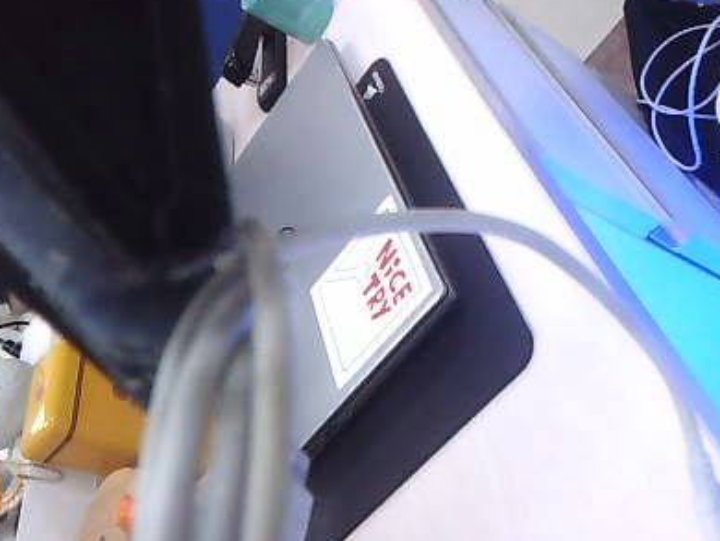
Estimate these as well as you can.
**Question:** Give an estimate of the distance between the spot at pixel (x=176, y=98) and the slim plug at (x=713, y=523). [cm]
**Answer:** ~30.8cm

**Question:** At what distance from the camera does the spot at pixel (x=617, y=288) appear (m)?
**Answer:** ~0.396m

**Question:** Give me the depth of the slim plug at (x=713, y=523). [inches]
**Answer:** ~12.6in

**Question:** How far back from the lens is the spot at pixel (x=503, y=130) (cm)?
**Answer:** ~49.4cm

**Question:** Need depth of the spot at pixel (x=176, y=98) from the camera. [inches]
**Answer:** ~2.9in

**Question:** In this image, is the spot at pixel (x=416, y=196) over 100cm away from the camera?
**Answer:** no

